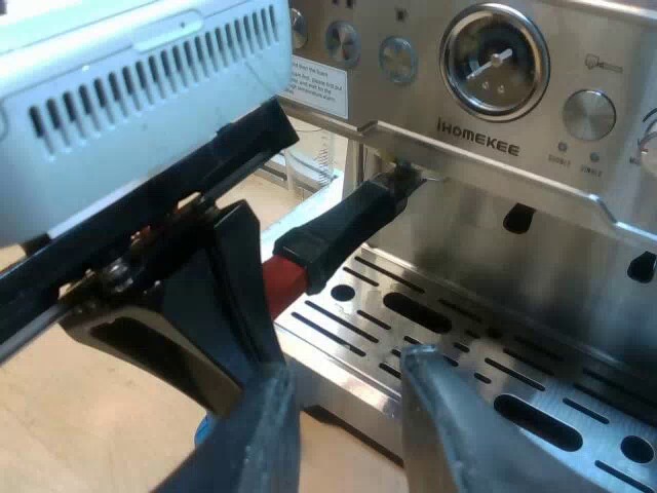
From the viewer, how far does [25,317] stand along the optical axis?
164 millimetres

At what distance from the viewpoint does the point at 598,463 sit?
36.8 centimetres

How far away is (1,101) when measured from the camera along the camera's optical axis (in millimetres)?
114

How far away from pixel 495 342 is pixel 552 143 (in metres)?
0.219

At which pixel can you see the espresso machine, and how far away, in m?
(482, 144), 0.268 m

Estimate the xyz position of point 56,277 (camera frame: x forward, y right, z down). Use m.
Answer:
(0.162, -0.072, 0.005)

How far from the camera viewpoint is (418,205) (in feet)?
1.509

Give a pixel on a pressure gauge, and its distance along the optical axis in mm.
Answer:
(495, 61), 242 mm

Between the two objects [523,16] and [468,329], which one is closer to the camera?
[523,16]

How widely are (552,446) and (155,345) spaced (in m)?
0.266

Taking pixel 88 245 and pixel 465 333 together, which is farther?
pixel 465 333

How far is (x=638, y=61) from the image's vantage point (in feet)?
0.683

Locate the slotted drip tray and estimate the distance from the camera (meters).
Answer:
(534, 390), 0.405 meters

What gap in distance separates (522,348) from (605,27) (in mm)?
267

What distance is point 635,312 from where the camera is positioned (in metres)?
0.395

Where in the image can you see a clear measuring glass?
(308, 171)

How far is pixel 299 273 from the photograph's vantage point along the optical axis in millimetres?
288

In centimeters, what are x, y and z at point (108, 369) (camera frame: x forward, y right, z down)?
(49.6, -18.0, 8.7)

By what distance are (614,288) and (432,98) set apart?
0.201 metres

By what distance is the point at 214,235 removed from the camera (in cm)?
18.8

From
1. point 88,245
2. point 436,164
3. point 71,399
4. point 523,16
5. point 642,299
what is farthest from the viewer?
point 71,399
